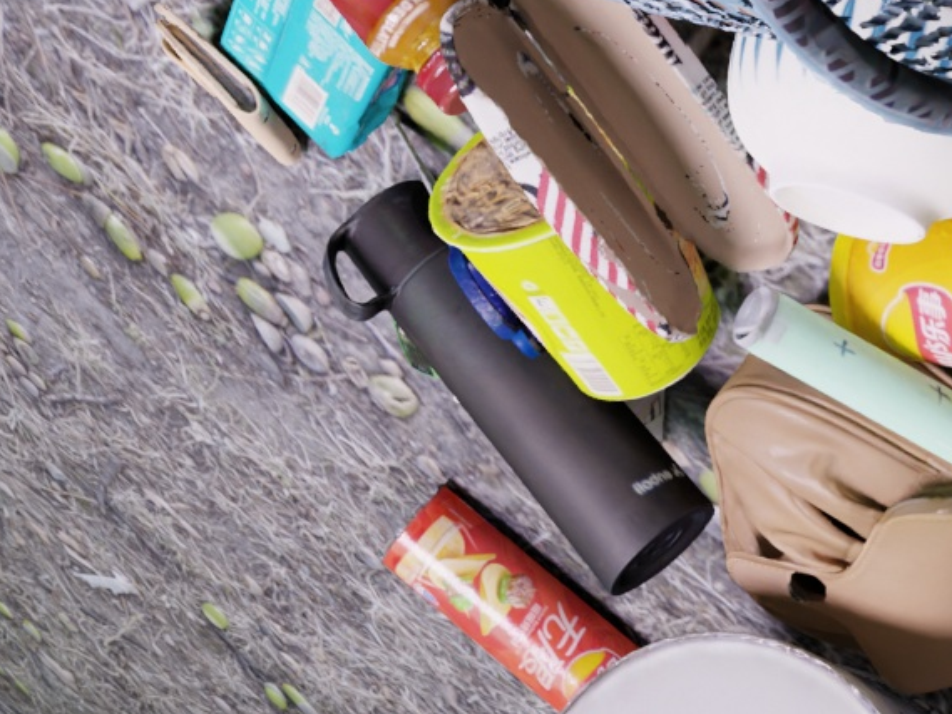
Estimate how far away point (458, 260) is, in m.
0.783
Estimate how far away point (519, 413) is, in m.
0.760
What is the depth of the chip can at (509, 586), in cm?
104.1
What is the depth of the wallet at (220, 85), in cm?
84.7
